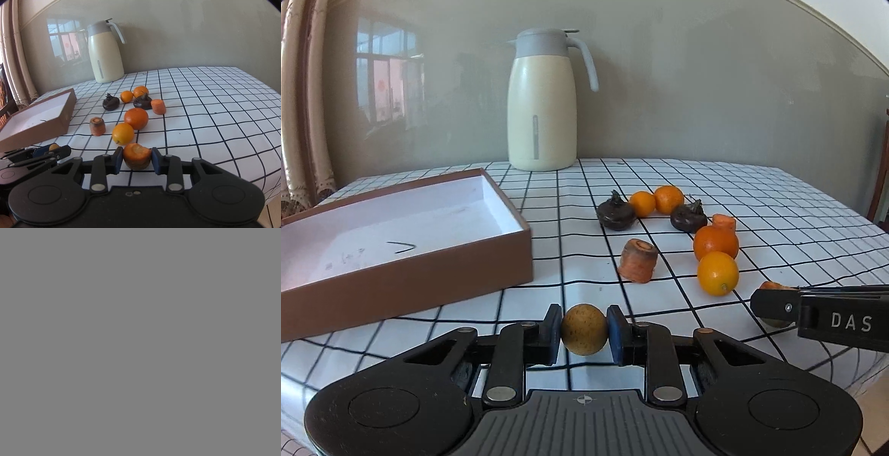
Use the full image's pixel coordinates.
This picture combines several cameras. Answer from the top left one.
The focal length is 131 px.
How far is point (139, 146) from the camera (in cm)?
13.0
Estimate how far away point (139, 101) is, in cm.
28.8
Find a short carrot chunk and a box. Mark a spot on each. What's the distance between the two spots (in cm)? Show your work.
Short carrot chunk: at (136, 157), depth ≈ 12.1 cm
Box: at (38, 119), depth ≈ 35.9 cm
Difference across the image ≈ 34.5 cm
Depth difference = 35.9 - 12.1 = 23.8 cm
Total distance = √(difference across the image² + depth difference²) = √(34.5² + 23.8²) = 41.9 cm
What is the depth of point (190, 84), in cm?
37.9
